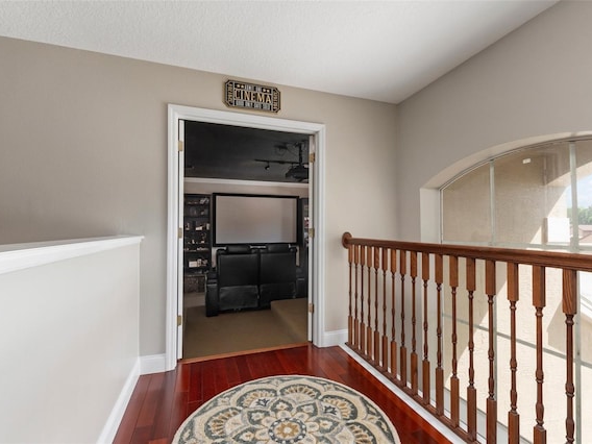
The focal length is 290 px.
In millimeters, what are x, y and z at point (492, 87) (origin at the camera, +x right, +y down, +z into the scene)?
(1449, -993, 2095)

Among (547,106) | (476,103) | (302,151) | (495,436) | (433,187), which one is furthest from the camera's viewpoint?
(302,151)

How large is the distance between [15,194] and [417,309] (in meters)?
3.43

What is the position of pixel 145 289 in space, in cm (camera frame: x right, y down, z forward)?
(-117, 52, 230)

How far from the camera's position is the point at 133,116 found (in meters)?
2.31

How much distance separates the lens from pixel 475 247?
1371 mm

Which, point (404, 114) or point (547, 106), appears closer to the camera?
point (547, 106)

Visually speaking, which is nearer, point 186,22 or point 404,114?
point 186,22

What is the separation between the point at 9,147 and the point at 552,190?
3.77 meters

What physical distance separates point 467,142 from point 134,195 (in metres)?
2.67

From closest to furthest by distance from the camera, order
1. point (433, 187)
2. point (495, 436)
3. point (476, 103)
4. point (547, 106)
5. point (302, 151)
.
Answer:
1. point (495, 436)
2. point (547, 106)
3. point (476, 103)
4. point (433, 187)
5. point (302, 151)

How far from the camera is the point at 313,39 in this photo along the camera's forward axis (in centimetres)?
202

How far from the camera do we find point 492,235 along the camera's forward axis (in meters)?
2.37

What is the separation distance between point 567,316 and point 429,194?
1936mm

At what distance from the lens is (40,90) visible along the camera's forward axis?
2.12 meters

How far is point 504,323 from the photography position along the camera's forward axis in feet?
7.56

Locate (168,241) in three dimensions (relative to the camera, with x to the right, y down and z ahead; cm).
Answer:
(-101, 15, 234)

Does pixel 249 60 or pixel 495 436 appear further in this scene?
pixel 249 60

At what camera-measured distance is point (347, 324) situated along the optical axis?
2826mm

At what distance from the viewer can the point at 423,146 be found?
2768 millimetres

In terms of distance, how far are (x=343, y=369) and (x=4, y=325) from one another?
2088mm

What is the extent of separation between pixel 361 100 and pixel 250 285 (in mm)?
3394

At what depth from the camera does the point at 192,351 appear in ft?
9.44
